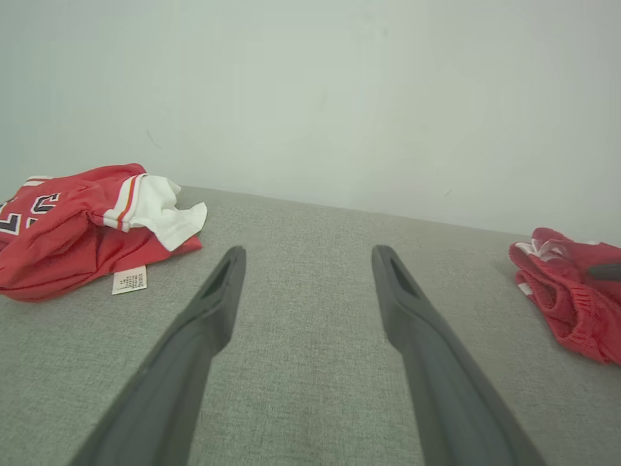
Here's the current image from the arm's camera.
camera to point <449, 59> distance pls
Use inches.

20.9

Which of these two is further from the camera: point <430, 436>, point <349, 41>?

point <349, 41>

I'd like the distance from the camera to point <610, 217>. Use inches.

24.7

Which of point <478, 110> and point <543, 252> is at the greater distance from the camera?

point <478, 110>

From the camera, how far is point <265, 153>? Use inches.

24.4

